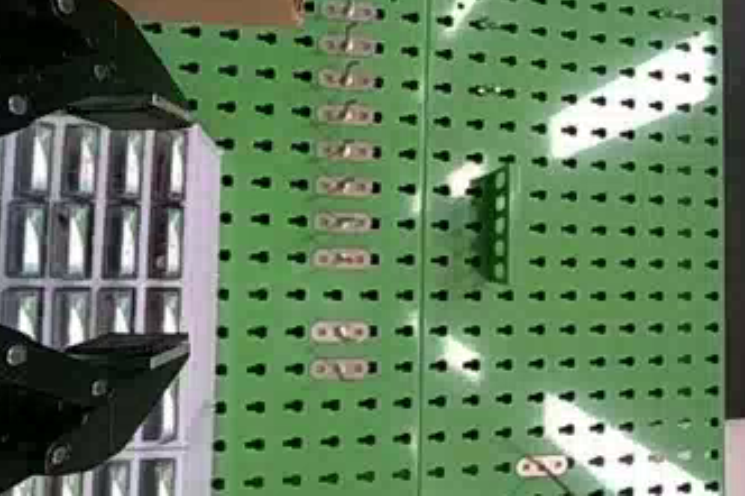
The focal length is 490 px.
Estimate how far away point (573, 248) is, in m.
0.812
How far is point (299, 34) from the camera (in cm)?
75.4
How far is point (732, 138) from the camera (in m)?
0.956
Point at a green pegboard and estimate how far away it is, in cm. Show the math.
Pixel: (544, 70)
Edges: (223, 226), (721, 226)
Size in pixels = 721 - 223 = 498 px
True size: about 84.8 cm
Depth = focal length * true size / size in pixels = 490 * 84.8 / 498 = 83.4 cm
